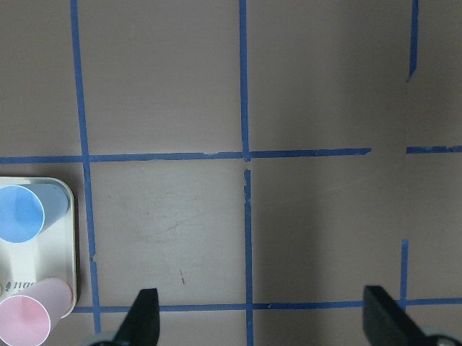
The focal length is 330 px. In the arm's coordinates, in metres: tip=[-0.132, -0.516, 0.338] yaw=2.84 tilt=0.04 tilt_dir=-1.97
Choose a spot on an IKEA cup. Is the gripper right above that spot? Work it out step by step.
IKEA cup: at (31, 207)
Going straight down, the gripper lands at: (242, 195)
Offset right in the picture ≈ -0.308 m
Offset up in the picture ≈ -0.009 m
Picture right, in the arm's axes = (cos(yaw), sin(yaw)) = (cos(2.84), sin(2.84)) = (-0.955, 0.297)
Picture up, in the arm's axes = (-sin(yaw), cos(yaw)) = (-0.297, -0.955)
Move = offset right × picture right + offset up × picture up = -0.308 × (-0.955, 0.297) + (-0.009) × (-0.297, -0.955) = (0.297, -0.083) m
New position = tip + move = (-0.132, -0.516) + (0.297, -0.083) = (0.165, -0.599) m
Distance to move = √(0.297² + (-0.083)²) = 0.308 m
Lined up (within 0.02 m)? 0.308 ≥ 0.02, so no
